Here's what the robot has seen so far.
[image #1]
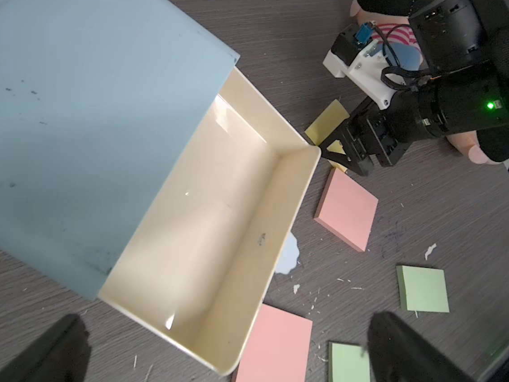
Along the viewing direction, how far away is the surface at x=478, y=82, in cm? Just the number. 27.4
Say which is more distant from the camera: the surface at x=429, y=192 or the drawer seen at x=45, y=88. surface at x=429, y=192
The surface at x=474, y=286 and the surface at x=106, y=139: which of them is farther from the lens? surface at x=474, y=286
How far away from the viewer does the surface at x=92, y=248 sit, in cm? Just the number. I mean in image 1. 14.0
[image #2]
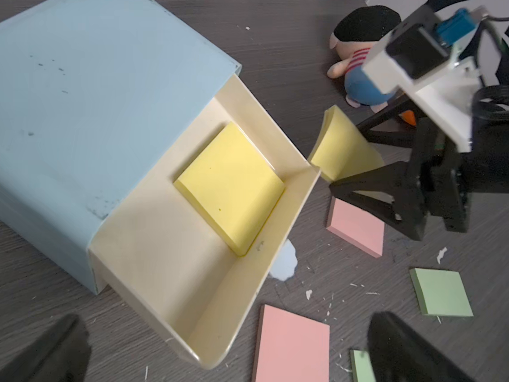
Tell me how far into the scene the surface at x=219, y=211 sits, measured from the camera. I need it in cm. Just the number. 23.2
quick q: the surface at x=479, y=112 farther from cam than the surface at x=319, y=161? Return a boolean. false
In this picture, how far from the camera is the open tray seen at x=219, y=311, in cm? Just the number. 20.5
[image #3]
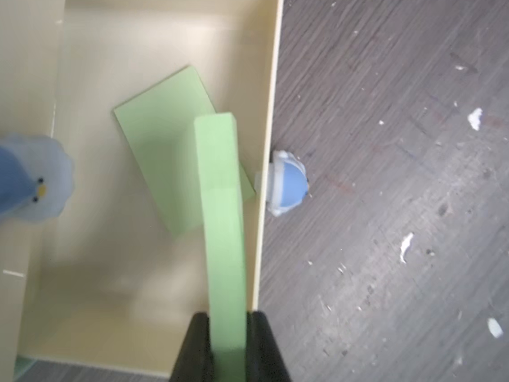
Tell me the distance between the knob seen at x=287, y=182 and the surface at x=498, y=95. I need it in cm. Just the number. 13.0
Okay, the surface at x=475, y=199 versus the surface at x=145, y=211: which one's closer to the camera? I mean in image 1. surface at x=145, y=211
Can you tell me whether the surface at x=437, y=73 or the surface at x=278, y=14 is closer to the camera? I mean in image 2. surface at x=437, y=73
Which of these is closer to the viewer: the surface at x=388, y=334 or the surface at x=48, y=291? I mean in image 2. surface at x=388, y=334
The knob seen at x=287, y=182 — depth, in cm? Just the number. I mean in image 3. 14.2
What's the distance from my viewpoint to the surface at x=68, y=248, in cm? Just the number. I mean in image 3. 17.5
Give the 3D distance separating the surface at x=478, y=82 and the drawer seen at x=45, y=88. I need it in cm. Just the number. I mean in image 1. 33.0
